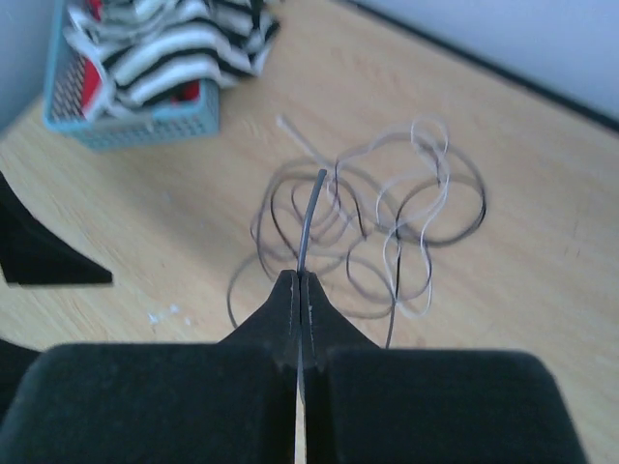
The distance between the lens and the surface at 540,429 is 2.9 cm.
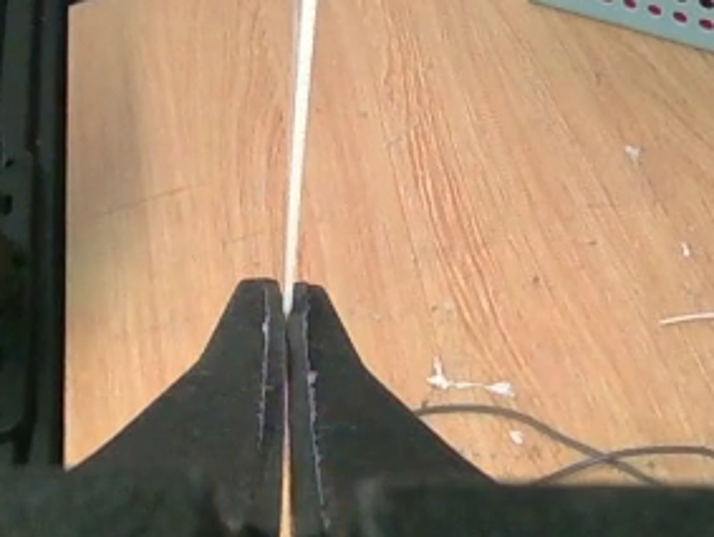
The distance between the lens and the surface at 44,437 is 48.2 cm.
